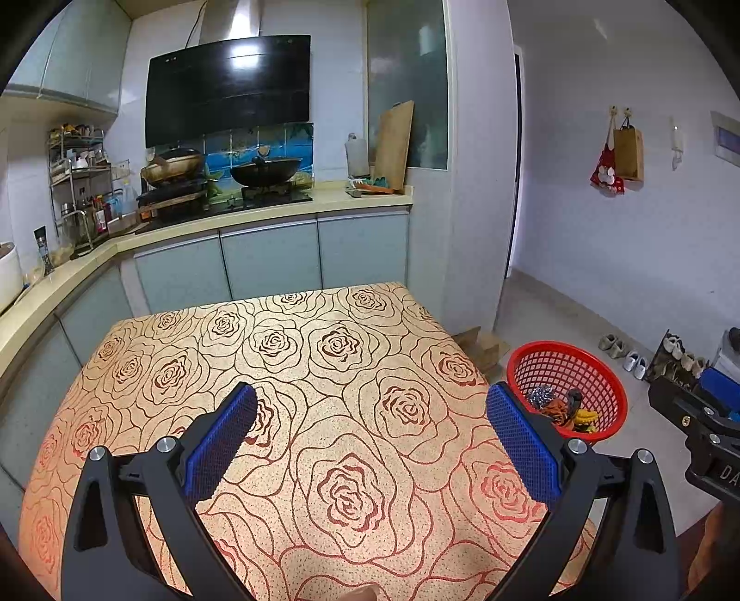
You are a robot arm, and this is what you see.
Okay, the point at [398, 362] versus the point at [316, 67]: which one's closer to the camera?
the point at [398, 362]

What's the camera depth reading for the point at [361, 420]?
~28.9cm

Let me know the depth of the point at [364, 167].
~138.6cm

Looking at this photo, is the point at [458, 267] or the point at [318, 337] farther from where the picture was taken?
the point at [458, 267]

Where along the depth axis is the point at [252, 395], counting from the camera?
~10.2cm

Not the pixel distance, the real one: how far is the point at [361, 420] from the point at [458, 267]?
~83.1cm

